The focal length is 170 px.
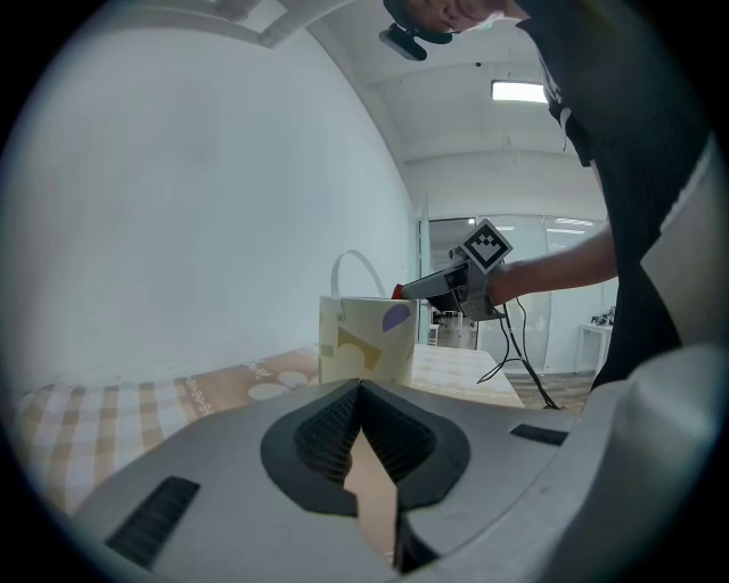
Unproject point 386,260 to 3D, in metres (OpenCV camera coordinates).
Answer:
(0.180, -0.241, 1.345)

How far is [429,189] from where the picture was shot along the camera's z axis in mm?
2483

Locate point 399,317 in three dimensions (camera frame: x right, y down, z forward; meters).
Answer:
(0.051, 0.039, 0.243)

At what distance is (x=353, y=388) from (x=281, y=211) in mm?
546

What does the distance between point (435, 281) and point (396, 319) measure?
3.53 inches

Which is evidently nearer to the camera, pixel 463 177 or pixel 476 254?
pixel 476 254

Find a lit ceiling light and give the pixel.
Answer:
(518, 91)

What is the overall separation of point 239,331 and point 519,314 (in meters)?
3.272

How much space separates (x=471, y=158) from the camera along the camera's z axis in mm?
2102

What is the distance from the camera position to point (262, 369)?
1.165ft

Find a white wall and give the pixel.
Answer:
[205, 205]

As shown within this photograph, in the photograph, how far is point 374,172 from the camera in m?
1.133

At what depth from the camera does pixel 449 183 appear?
2.340 m

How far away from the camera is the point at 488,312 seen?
0.244 meters

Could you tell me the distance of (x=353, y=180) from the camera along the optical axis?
2.847 ft

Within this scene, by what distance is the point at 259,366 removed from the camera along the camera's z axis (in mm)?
368

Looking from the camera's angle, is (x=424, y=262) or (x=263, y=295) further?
(x=424, y=262)

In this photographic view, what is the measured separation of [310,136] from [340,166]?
0.736 feet

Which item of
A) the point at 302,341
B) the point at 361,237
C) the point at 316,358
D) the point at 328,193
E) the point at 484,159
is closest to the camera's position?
the point at 316,358
